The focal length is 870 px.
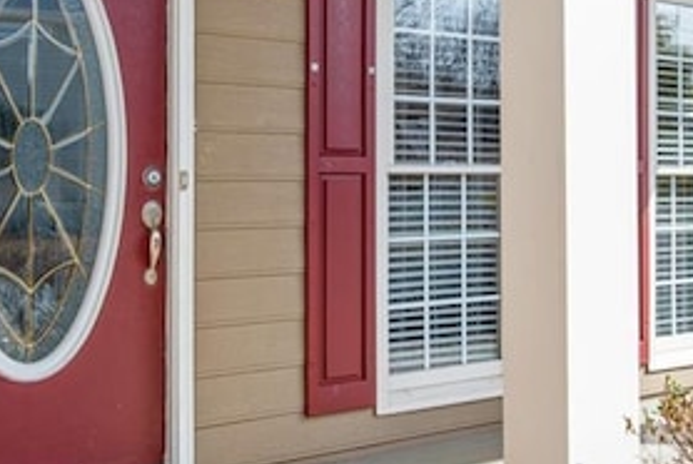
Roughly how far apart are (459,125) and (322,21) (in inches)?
32.6

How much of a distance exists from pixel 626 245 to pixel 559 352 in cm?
26

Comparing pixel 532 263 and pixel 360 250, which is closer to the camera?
pixel 532 263

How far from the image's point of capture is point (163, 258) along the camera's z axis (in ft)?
10.00

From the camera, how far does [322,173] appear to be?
328 centimetres

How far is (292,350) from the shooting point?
3278mm

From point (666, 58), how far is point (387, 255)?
6.45ft

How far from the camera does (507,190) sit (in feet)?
6.09

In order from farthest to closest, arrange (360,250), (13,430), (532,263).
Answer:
1. (360,250)
2. (13,430)
3. (532,263)

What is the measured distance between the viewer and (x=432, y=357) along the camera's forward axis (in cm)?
370

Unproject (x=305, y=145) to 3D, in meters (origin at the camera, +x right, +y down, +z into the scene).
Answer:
(-0.15, -0.33, 3.25)

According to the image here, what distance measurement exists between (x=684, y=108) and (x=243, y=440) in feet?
9.29

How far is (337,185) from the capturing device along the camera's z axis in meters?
3.32

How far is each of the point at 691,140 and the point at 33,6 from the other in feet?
10.9

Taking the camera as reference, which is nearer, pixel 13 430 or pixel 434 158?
pixel 13 430

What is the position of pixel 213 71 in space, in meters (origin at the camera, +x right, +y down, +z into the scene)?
(-0.47, -0.57, 3.04)

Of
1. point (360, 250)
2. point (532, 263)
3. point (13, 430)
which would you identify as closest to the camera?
point (532, 263)

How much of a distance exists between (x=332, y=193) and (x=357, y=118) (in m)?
0.31

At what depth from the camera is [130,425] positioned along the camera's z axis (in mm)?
3059

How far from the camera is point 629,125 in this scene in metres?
1.78

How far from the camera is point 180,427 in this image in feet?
10.0

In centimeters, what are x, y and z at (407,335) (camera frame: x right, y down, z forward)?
(25, 41, 363)
